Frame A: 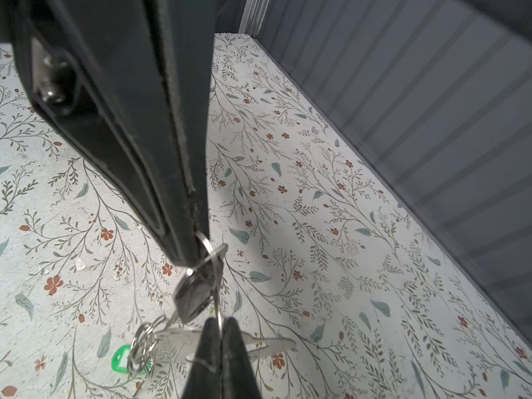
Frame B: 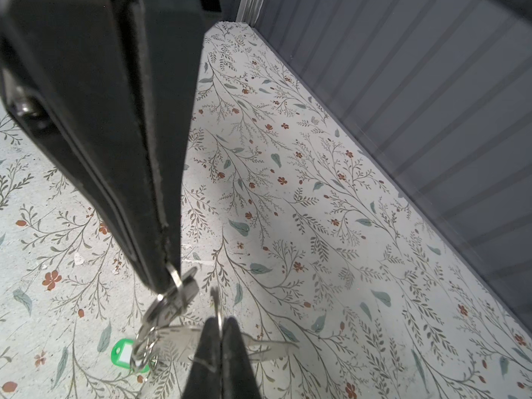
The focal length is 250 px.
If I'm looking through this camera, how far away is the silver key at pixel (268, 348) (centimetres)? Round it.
30 centimeters.

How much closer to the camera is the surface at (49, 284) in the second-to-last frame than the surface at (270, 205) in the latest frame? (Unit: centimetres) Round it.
17 centimeters.

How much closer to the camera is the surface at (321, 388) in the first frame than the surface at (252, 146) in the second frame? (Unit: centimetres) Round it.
16 centimeters.

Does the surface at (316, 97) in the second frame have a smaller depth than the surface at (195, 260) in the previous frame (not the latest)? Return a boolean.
False

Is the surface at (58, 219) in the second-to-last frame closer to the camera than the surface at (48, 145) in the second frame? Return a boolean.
False

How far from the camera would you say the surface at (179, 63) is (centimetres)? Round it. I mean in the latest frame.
6 centimeters.

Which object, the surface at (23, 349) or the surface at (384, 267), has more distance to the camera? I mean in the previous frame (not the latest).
The surface at (384, 267).

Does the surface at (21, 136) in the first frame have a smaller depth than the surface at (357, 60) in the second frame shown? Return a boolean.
True

